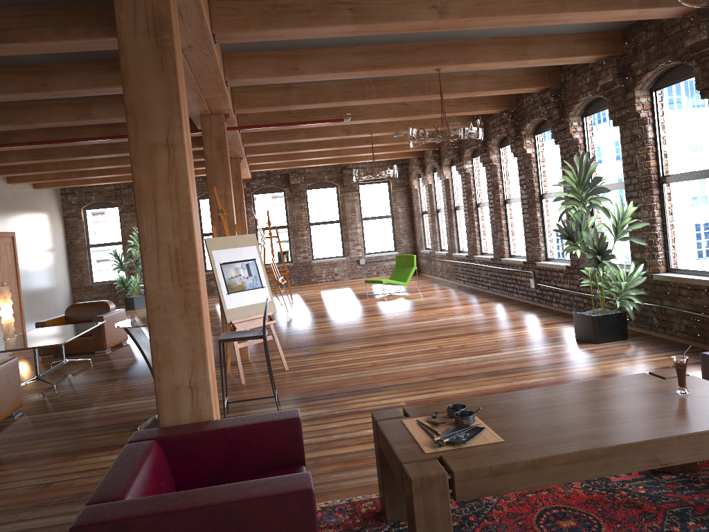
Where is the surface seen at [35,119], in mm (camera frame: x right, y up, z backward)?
(-3786, 1402, -7284)

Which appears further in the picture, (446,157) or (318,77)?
(446,157)

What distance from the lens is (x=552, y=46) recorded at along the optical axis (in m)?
6.64

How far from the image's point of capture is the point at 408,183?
17.3m

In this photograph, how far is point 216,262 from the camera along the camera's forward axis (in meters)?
6.65

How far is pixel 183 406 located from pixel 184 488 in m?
0.42

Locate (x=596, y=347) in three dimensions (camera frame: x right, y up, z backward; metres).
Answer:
(2.57, -1.16, -6.51)

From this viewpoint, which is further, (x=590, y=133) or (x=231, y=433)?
(x=590, y=133)

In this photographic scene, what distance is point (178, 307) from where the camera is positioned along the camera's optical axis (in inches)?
128

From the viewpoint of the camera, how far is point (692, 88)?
6.10 metres

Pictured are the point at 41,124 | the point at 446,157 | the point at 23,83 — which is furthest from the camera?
the point at 446,157

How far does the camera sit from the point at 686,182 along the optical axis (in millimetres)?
6288

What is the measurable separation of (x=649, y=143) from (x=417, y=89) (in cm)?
286

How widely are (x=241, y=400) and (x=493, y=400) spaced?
8.82ft

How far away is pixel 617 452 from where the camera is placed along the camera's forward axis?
2480 millimetres

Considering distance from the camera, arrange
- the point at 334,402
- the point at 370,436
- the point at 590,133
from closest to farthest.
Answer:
the point at 370,436 → the point at 334,402 → the point at 590,133

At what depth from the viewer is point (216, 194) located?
22.9ft

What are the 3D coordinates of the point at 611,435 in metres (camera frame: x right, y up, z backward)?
(1.09, -0.83, -2.59)

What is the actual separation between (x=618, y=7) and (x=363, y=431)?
4.07 meters

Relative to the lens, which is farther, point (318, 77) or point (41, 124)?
point (41, 124)

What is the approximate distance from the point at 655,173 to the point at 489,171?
459 cm

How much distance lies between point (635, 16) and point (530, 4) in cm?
107

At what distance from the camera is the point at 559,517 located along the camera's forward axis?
9.87 feet
